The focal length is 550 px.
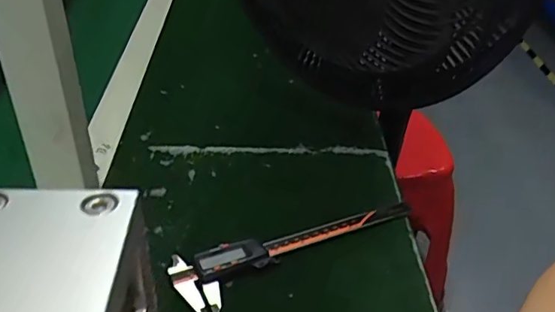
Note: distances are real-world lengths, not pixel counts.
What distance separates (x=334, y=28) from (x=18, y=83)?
0.319 metres

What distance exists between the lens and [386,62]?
549 mm

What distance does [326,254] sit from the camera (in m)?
0.475

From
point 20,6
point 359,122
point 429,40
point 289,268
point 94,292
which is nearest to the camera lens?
point 94,292

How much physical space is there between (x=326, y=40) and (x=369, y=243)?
22.8 centimetres

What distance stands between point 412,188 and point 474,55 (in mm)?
651

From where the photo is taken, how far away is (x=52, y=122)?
446 mm

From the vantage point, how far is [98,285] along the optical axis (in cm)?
13.5

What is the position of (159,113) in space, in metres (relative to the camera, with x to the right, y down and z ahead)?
(-0.137, -0.050, 0.651)

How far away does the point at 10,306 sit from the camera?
133mm

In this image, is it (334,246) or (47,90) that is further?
(334,246)

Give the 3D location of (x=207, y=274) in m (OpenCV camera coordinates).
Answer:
(-0.056, 0.095, 0.443)

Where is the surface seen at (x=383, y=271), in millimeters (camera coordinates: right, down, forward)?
(92, 100, 468)

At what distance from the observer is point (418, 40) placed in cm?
52.6

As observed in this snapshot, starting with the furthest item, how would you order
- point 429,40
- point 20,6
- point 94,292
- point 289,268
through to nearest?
point 429,40, point 289,268, point 20,6, point 94,292

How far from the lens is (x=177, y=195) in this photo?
537 millimetres

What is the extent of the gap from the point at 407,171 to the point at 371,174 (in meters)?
0.521

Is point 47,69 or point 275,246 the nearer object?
point 47,69

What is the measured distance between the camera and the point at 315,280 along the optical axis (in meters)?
0.453

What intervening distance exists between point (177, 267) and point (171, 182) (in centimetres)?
12.2

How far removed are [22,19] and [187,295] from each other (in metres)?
0.234

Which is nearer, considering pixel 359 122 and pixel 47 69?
pixel 47 69

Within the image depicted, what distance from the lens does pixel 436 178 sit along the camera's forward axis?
112.1 centimetres
